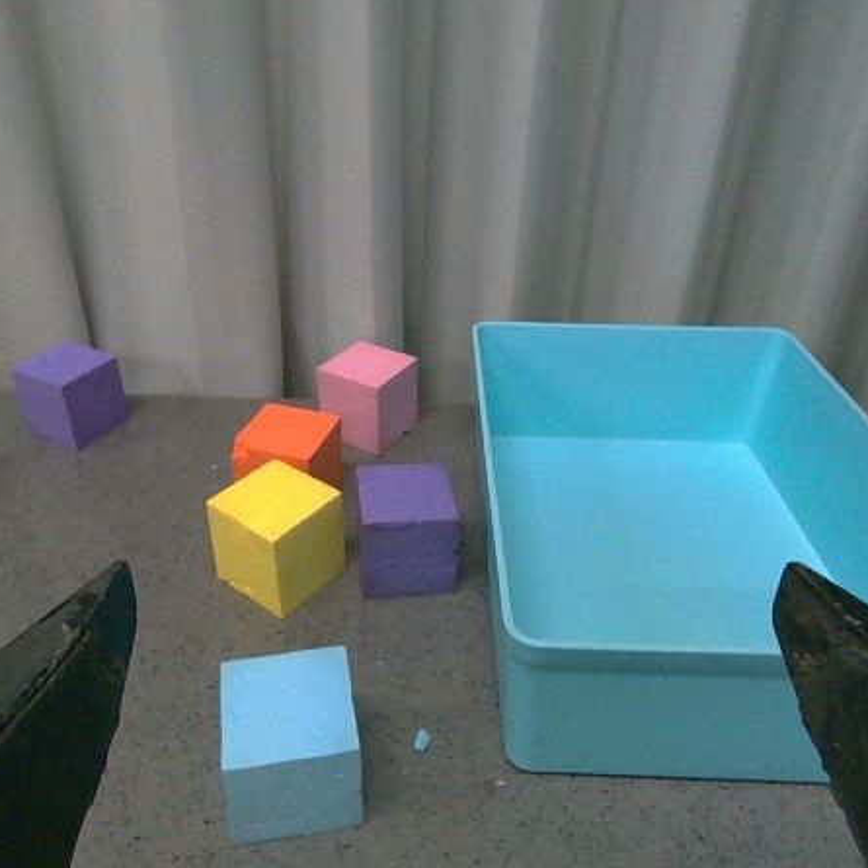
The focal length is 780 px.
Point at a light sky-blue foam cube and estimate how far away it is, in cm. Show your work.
Location: (289, 720)
Edge pixels: (223, 753), (358, 735)
Size in the image = √((358 − 223)² + (753 − 735)²) = 136 px
Physical size ≈ 5.8 cm
Depth = focal length × physical size ÷ size in the image = 780 × 5.8 ÷ 136 = 33.3 cm
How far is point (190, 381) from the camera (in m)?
0.719
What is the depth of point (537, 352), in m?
0.615
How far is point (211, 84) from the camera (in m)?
0.576
